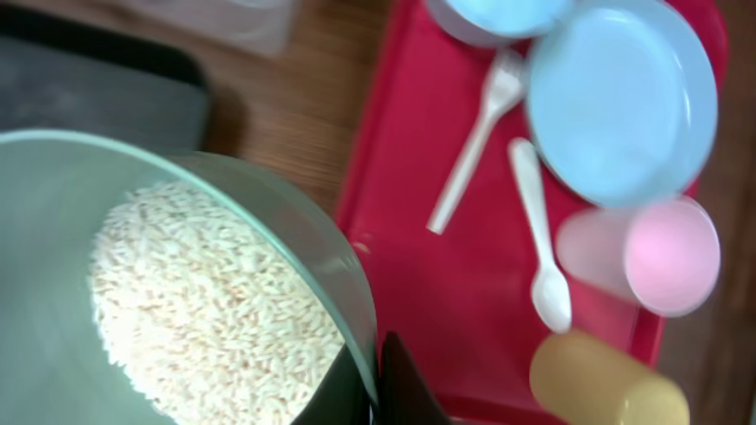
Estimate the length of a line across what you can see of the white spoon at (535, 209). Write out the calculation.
True size ≈ 15.9 cm
Endpoints: (524, 139), (556, 331)
Apparent size = √((556 − 524)² + (331 − 139)²) = 195 px
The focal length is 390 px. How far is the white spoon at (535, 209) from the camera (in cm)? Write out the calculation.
Distance = focal length × true size ÷ apparent size = 390 × 15.9 ÷ 195 = 31.8 cm
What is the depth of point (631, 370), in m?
0.258
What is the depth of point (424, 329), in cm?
30.3
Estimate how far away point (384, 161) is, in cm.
29.8
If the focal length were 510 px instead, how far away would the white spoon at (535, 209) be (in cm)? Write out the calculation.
Distance = focal length × true size ÷ apparent size = 510 × 15.9 ÷ 195 = 41.6 cm
